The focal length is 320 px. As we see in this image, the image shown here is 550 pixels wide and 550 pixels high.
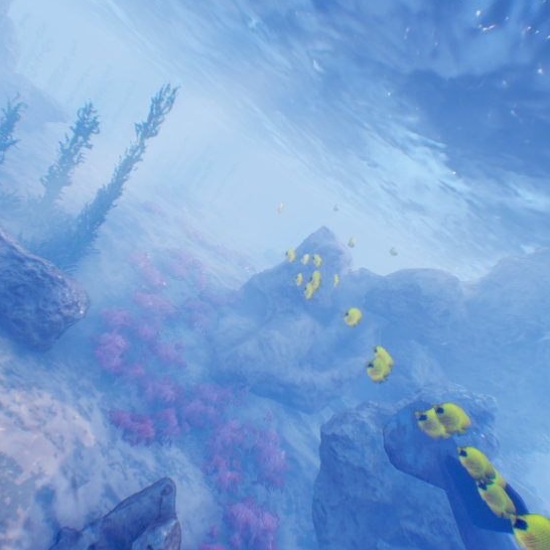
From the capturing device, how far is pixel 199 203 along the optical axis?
39.4m

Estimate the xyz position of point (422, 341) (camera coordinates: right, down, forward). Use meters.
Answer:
(7.32, 3.27, 16.21)

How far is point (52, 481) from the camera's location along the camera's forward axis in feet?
21.0

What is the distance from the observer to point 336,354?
640 inches

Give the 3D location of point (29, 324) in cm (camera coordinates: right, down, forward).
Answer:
(-690, 137, 873)

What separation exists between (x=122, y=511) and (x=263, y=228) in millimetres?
74718

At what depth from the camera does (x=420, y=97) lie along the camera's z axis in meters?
12.1

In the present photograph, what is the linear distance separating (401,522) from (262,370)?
7.09 metres

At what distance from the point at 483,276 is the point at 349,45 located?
1328 centimetres

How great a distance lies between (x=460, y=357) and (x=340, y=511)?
10.6m

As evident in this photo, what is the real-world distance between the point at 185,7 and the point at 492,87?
1860cm

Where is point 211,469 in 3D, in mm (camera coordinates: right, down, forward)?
(-2173, 6604, 10991)

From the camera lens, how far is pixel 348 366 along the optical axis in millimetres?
15327

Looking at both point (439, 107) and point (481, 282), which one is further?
point (481, 282)

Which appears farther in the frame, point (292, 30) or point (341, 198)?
point (341, 198)

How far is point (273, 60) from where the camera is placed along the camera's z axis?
57.5 feet

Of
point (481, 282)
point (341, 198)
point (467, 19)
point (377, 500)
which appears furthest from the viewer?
point (341, 198)

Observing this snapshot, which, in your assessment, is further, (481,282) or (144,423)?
(481,282)

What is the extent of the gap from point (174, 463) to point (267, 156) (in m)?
55.2

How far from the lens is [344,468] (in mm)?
10031

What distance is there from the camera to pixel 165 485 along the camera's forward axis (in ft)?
21.3

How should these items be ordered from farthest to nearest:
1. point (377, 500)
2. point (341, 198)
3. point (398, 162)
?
1. point (341, 198)
2. point (398, 162)
3. point (377, 500)

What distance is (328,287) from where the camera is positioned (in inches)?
650
